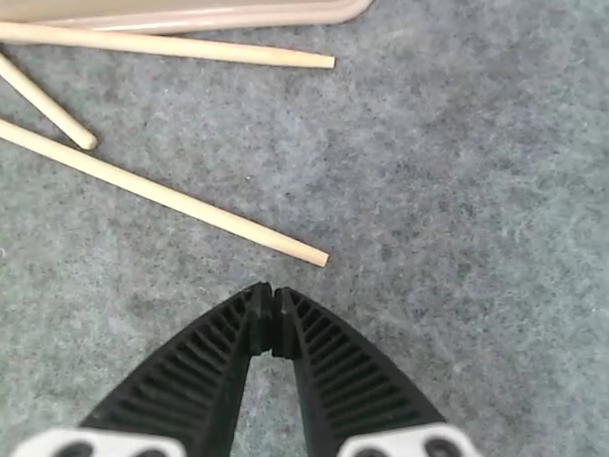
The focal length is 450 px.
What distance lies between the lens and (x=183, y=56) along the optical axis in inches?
6.16

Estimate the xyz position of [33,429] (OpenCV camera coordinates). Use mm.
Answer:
(-83, 62, 138)

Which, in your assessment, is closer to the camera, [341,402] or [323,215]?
[341,402]

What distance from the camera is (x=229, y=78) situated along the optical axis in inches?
6.10

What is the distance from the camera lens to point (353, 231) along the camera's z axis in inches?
5.71

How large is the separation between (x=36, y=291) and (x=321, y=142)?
0.341 ft

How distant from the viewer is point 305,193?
148mm

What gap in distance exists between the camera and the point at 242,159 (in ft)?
0.492

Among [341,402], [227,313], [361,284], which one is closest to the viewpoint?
[341,402]

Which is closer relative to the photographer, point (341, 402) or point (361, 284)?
point (341, 402)

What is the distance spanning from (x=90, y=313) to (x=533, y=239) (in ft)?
0.469

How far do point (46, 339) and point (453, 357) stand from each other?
5.00 inches

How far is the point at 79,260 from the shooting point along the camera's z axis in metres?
0.146

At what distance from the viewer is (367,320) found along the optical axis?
0.140m

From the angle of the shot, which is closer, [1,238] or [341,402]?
[341,402]

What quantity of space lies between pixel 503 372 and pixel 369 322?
0.043 metres

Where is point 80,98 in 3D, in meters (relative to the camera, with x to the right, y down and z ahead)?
(-0.077, -0.045, 0.155)

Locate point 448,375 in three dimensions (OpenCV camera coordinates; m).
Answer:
(0.044, 0.045, 0.137)

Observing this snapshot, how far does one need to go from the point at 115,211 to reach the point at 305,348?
85 millimetres

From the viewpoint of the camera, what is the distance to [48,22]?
0.153 meters

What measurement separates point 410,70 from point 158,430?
0.132m

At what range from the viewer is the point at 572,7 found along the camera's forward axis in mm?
156

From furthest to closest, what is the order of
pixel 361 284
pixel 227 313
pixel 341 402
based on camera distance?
1. pixel 361 284
2. pixel 227 313
3. pixel 341 402
